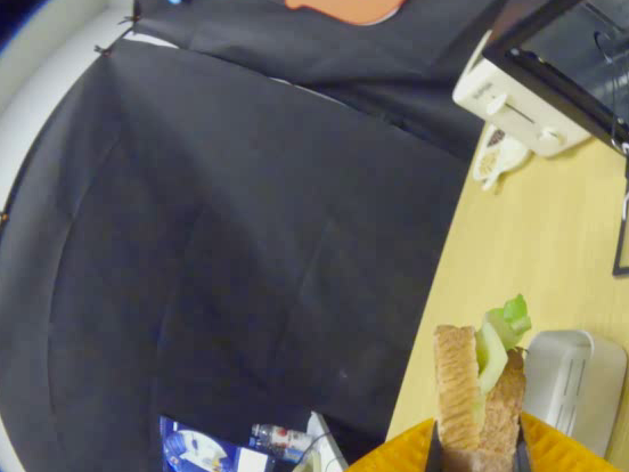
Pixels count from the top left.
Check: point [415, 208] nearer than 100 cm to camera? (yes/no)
yes
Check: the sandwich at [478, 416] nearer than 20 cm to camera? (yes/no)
yes
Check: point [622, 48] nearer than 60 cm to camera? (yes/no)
yes
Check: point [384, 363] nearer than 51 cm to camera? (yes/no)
no
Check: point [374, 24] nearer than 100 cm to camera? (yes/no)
yes
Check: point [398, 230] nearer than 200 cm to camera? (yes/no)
yes
